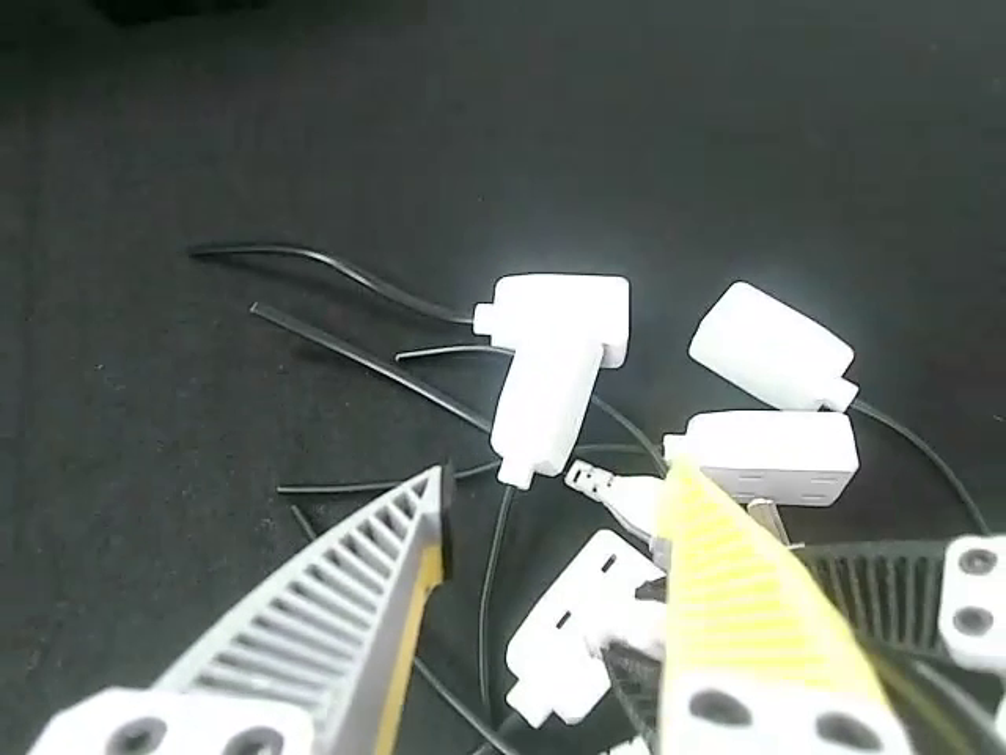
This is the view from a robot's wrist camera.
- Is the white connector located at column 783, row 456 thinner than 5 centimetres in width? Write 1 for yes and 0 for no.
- 1
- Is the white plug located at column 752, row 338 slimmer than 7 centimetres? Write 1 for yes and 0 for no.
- 1
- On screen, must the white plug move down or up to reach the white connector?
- down
